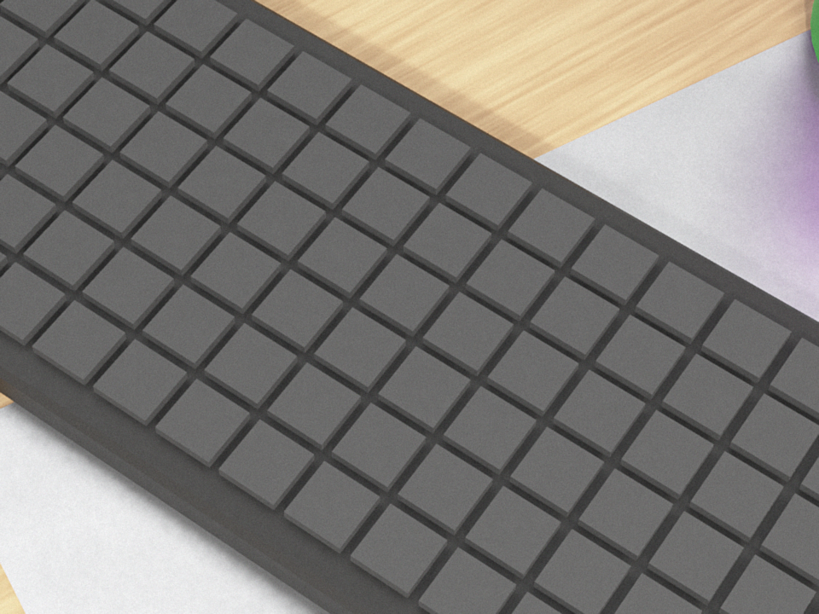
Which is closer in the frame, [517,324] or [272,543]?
[272,543]

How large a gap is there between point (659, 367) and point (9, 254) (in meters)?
0.165

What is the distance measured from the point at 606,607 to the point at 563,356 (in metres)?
0.064

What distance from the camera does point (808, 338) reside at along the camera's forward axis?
1.559 ft

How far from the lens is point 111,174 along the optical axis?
0.492 meters

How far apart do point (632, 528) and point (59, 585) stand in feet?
0.444

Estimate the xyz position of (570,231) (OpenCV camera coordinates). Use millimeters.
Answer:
(41, -19, 486)

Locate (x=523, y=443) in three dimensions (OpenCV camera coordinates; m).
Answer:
(0.027, 0.033, 0.459)

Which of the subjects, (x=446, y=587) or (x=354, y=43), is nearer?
(x=446, y=587)

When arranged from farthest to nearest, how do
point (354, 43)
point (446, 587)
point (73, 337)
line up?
point (354, 43) > point (73, 337) > point (446, 587)

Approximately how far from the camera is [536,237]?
48.5cm

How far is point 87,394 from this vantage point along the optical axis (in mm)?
463

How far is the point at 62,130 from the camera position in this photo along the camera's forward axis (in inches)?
19.63

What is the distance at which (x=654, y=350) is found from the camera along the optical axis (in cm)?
46.9

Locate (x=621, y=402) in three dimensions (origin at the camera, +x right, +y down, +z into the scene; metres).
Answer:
(0.051, 0.023, 0.462)

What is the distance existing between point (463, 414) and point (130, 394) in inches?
3.15

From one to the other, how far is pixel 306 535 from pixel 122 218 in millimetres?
98

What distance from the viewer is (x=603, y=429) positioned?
458mm

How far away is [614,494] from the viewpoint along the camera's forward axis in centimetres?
44.9

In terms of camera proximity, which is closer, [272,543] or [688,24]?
[272,543]

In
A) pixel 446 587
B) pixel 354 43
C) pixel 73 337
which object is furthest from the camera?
pixel 354 43

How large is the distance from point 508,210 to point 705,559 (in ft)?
0.343

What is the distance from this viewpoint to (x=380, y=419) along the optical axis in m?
0.458
